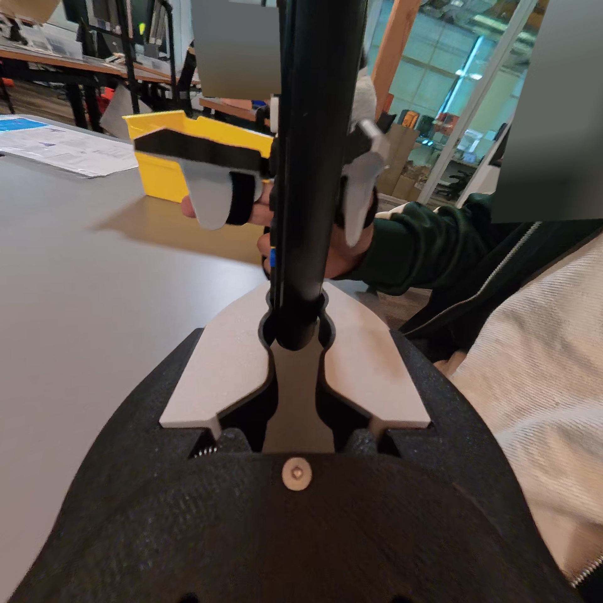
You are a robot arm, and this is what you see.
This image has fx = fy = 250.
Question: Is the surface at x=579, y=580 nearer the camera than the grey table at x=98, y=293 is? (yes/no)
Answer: Yes

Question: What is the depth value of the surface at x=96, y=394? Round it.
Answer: About 6 in

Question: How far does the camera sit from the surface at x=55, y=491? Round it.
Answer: About 5 in

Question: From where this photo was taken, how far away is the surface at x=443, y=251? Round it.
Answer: About 12 in

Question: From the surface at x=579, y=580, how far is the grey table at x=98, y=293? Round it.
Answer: About 16 in

